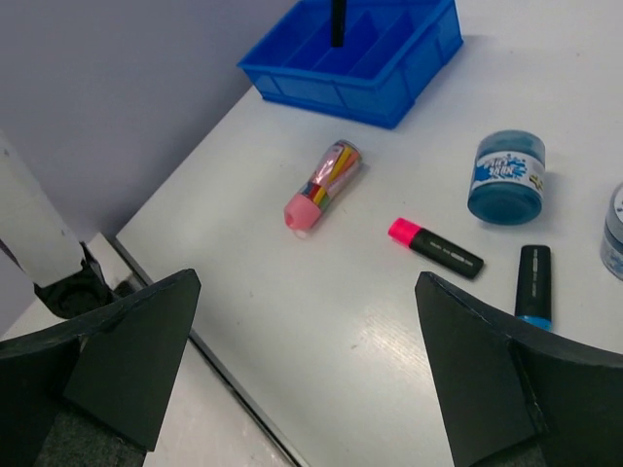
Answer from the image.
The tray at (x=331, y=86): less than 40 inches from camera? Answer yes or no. Yes.
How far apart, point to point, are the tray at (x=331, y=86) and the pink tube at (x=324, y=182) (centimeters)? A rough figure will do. 16 centimeters.
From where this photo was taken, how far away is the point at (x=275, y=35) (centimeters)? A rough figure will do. 72 centimeters.
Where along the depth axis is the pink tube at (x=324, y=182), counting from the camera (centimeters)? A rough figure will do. 49 centimeters.
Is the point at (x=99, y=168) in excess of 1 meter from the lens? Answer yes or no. No.
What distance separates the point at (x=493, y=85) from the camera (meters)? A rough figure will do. 0.50 meters.
